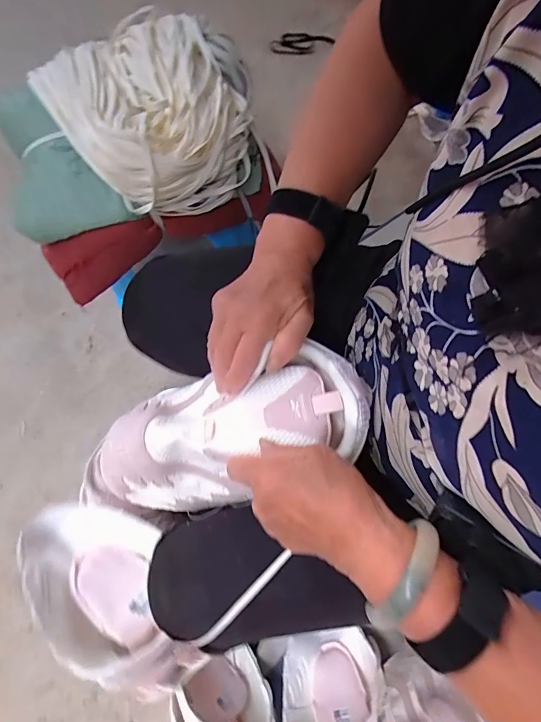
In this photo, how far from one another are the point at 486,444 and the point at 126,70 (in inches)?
24.30

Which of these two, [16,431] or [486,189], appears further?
[16,431]

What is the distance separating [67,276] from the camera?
569mm

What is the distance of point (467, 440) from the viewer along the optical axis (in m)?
0.23

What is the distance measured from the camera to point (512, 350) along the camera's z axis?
203 mm

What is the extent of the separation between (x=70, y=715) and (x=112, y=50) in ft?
3.41

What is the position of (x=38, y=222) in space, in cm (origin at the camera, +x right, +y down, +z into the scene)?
(-32.3, -19.3, 54.6)

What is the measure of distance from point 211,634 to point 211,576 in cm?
4.6

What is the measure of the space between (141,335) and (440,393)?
1.050 ft

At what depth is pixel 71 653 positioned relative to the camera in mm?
402

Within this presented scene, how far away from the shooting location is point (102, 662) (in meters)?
0.41

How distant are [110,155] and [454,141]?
38.6 cm

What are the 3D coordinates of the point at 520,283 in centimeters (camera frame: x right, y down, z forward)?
(12.8, -3.9, 20.1)

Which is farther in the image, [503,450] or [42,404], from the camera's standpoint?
[42,404]

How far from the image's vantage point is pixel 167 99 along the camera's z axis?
48.0cm

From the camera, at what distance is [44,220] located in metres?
0.55

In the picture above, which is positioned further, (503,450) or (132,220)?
(132,220)

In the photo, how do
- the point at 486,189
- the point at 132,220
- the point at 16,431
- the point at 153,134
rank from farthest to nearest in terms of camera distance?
the point at 16,431
the point at 132,220
the point at 153,134
the point at 486,189

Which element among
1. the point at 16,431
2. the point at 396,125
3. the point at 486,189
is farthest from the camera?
the point at 16,431

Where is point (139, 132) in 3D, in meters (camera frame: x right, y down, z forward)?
(-0.152, -0.264, 0.455)

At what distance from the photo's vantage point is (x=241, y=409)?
1.090ft

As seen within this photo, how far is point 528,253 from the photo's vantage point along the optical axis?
0.656 ft

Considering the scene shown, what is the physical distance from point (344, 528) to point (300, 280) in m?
0.19
